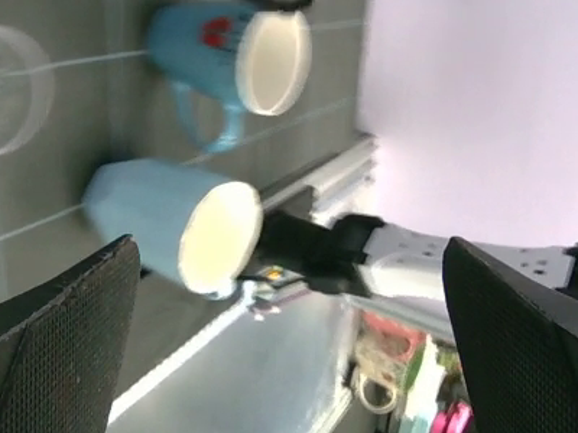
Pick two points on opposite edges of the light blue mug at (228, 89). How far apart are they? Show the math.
True size ≈ 10.6 cm
Edge pixels: (228, 3), (228, 149)
Apparent size = 149 − 3 = 146 px
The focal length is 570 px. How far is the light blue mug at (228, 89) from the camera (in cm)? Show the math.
Depth = focal length × true size ÷ apparent size = 570 × 10.6 ÷ 146 = 41.4 cm
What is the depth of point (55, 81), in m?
0.380
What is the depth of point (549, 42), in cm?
73.4
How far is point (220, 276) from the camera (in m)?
0.412
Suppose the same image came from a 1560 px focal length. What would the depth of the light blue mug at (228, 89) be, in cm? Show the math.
Depth = focal length × true size ÷ apparent size = 1560 × 10.6 ÷ 146 = 113.3 cm
